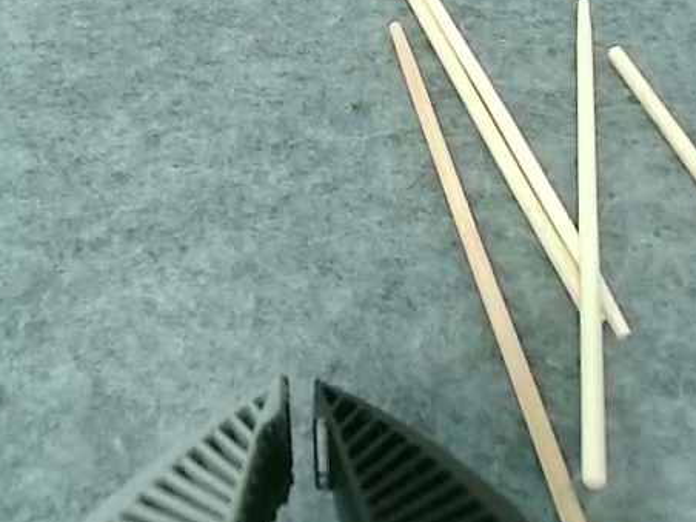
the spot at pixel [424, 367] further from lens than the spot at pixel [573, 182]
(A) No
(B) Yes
A
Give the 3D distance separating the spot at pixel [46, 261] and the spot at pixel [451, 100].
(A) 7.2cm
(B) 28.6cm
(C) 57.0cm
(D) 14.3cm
D
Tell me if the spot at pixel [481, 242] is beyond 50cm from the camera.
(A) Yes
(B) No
B
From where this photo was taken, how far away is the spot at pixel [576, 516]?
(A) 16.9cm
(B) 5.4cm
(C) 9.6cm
A
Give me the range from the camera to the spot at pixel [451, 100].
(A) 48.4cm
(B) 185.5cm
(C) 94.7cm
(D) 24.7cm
D
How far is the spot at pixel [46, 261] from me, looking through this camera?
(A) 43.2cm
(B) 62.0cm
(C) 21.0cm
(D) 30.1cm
C
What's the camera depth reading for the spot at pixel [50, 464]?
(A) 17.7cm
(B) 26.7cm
A
